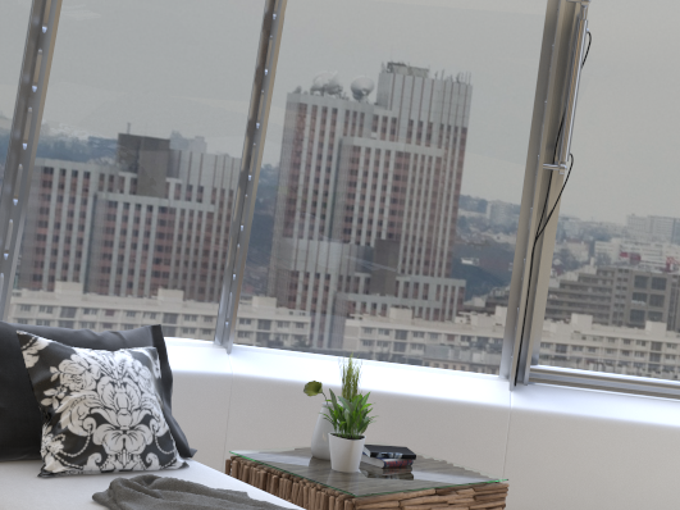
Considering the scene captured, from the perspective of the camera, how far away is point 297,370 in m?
6.40

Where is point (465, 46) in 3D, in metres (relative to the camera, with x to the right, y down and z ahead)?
(0.68, -1.13, 6.15)

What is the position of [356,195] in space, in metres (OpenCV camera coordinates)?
(0.10, -0.34, 6.48)

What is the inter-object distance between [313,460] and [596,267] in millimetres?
2177

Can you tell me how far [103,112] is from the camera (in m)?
6.10

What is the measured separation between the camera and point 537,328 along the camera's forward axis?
6.50 metres

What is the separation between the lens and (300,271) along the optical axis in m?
6.66

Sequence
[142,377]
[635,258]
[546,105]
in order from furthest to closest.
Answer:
[635,258] > [546,105] > [142,377]

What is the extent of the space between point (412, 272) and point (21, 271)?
214 cm

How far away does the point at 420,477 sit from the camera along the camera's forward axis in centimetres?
504

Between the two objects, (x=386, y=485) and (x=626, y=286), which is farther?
(x=626, y=286)

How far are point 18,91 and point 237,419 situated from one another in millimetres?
2058

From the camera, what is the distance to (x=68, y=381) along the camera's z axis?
14.4ft

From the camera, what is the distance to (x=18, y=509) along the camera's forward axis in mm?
3811

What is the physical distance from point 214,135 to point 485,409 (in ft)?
6.97

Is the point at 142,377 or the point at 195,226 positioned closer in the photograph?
the point at 142,377

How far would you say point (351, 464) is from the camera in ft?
16.4

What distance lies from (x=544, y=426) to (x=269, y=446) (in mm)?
1518

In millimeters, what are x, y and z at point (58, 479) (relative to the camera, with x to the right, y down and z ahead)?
(-1014, 814, 4198)

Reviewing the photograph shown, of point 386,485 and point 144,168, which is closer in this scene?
point 386,485

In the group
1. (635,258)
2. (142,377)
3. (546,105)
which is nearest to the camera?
(142,377)

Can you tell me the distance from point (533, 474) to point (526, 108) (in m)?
2.01

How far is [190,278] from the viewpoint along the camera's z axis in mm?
6628
